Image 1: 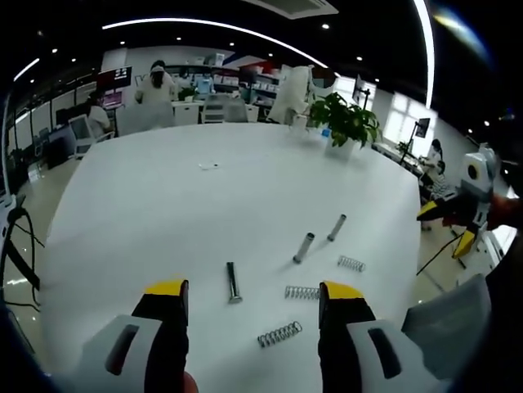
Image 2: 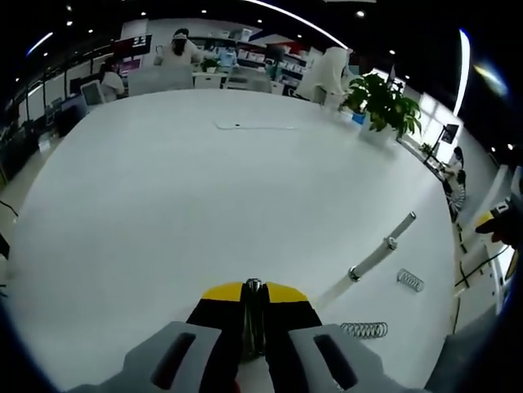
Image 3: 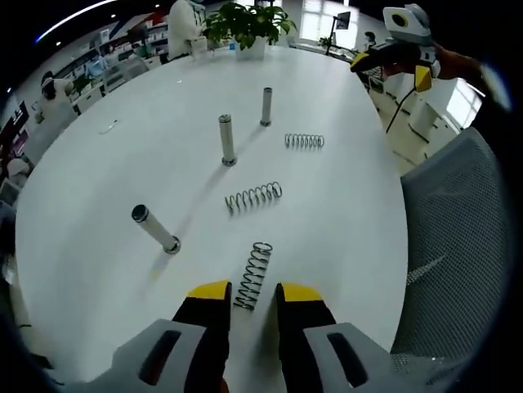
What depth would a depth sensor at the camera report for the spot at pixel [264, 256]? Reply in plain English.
About 0.14 m from the camera.
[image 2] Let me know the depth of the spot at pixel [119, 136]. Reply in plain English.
Looks like 0.25 m.
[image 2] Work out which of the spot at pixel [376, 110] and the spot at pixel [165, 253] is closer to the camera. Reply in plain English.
The spot at pixel [165, 253] is the nearer one.
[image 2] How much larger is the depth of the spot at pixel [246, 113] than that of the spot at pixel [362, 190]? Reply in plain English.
Depth difference is 0.18 m.
